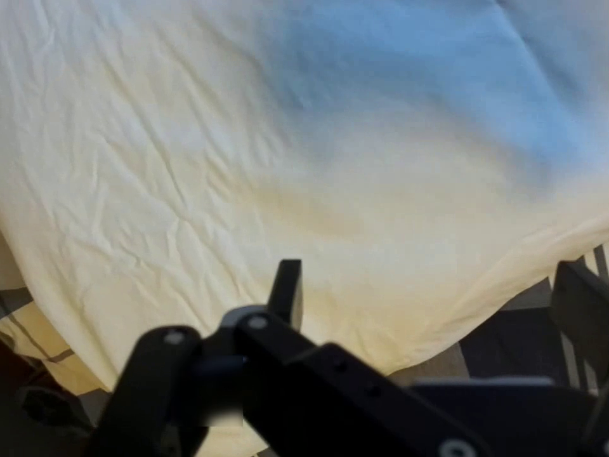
**does the camera sit more than 4 in from point column 176, row 259
(yes/no)**
yes

**How far is point column 451, row 66 from where the picture was taken (inches)?**
about 7.5 in

**Please report the distance between the lens and point column 115, row 209. Give it in inches.**
about 10.2 in

**What's the depth to point column 44, row 350 (inches)?**
about 23.3 in

